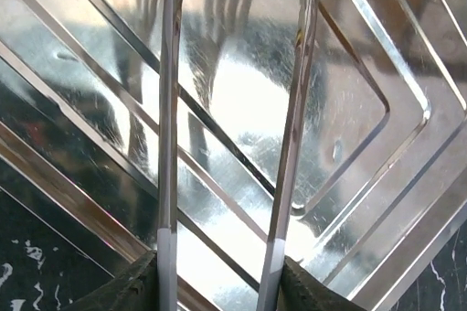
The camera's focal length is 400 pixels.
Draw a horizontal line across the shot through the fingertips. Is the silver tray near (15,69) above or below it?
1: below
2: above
2
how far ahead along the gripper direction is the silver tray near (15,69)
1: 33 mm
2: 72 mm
2
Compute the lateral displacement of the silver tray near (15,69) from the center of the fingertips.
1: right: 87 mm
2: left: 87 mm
2
